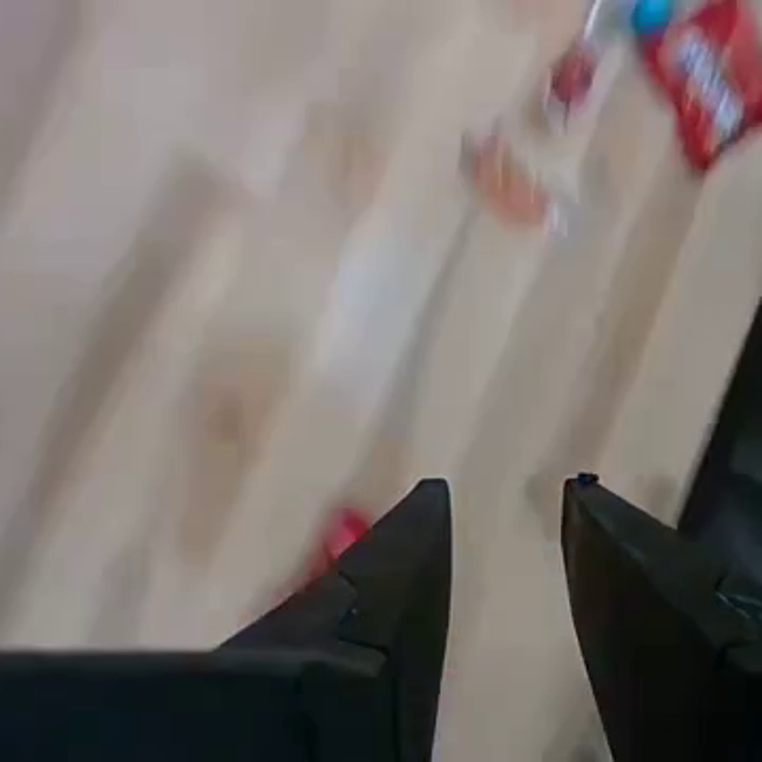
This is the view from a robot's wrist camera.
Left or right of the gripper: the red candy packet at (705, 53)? right
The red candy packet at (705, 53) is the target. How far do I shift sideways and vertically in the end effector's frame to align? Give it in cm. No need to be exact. 13 cm right, then 10 cm up
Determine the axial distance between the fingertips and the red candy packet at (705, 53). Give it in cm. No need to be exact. around 31 cm
